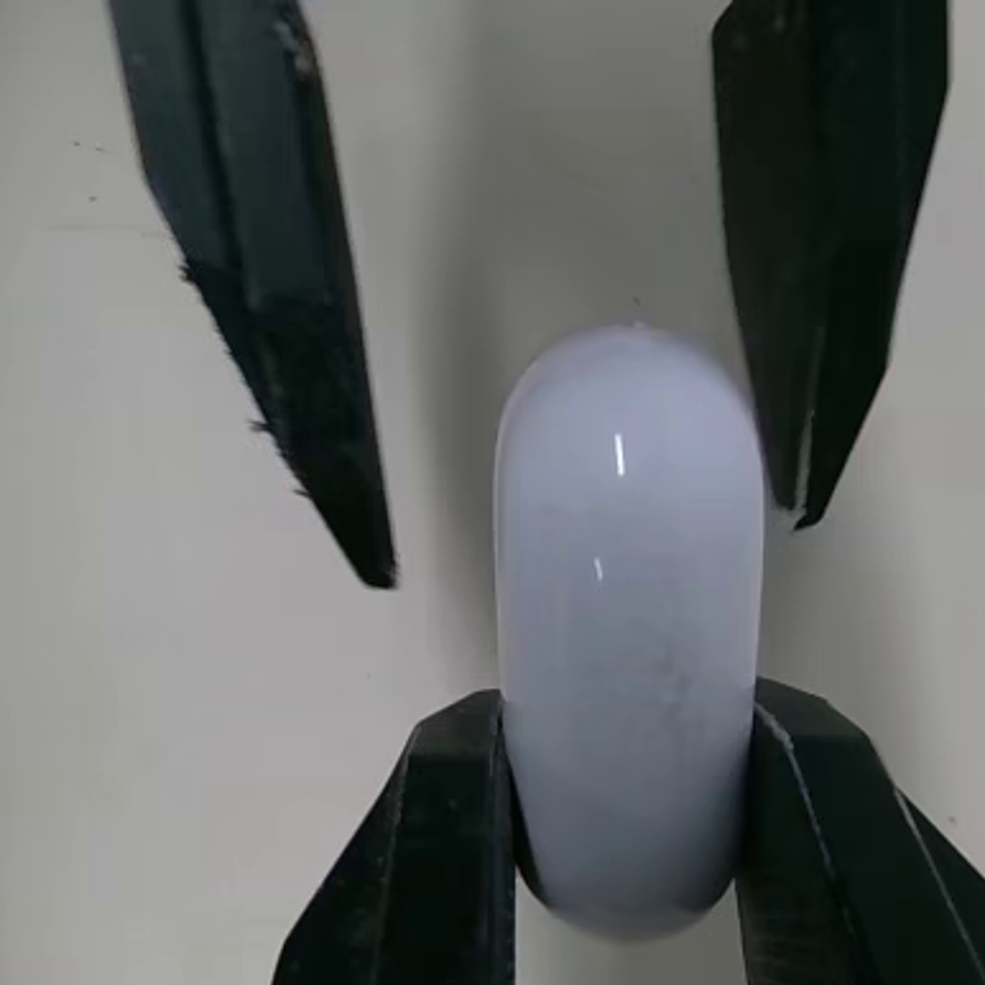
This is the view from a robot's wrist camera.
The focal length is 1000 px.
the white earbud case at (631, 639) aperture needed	0.8 in
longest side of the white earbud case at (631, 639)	2.0 in
